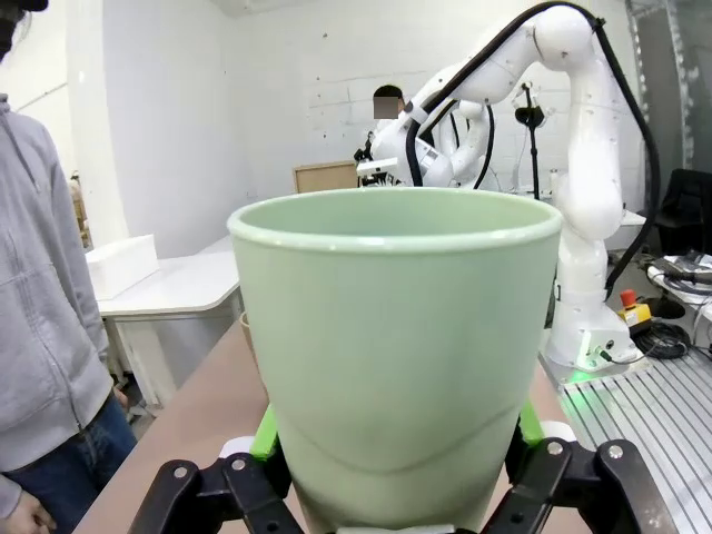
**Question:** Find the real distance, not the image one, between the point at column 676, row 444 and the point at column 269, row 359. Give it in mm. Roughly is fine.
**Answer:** about 749 mm

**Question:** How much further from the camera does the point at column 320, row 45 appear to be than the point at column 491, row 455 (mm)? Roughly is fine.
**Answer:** about 2993 mm

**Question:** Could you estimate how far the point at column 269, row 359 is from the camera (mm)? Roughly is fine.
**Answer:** about 82 mm

